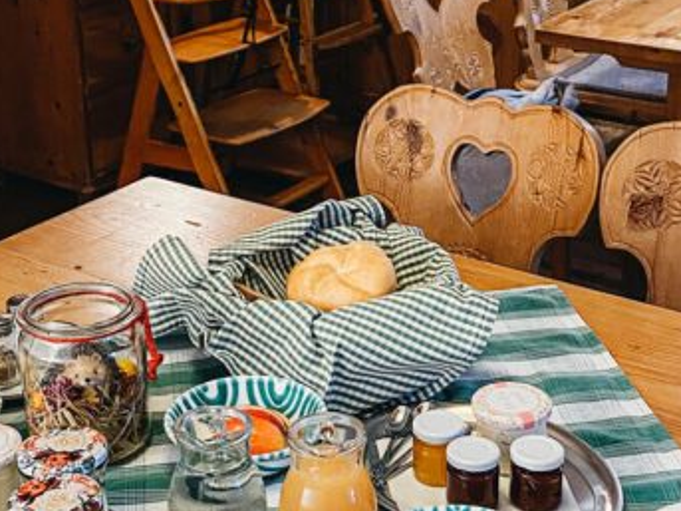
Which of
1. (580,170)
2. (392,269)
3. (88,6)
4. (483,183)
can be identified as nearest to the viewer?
(392,269)

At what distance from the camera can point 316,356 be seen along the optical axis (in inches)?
54.1

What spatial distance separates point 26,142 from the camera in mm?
4026

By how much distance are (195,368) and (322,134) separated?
111 inches

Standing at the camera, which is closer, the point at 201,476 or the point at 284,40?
the point at 201,476

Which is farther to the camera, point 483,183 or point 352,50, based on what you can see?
point 352,50

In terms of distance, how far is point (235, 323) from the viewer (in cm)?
144

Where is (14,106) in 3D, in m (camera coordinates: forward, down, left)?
(4.00, -0.43, 0.95)

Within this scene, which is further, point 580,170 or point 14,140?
point 14,140

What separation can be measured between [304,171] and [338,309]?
2.71 metres

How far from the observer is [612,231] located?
1867 millimetres

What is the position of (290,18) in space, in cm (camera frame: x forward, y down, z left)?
(398, -68, 14)

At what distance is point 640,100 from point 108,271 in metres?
1.91

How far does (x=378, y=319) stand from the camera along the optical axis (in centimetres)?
139

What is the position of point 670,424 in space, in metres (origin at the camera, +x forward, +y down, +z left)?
(1.42, 0.17, -0.33)

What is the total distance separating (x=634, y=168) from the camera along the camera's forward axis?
6.03 feet

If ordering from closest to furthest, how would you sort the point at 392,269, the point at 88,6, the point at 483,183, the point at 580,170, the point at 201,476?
the point at 201,476, the point at 392,269, the point at 580,170, the point at 483,183, the point at 88,6

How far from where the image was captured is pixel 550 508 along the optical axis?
1.25m

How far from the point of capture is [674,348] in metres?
1.57

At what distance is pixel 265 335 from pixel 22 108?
2.75 meters

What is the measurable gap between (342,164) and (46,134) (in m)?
0.93

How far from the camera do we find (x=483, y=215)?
77.6 inches

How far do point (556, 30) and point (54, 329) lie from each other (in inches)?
70.8
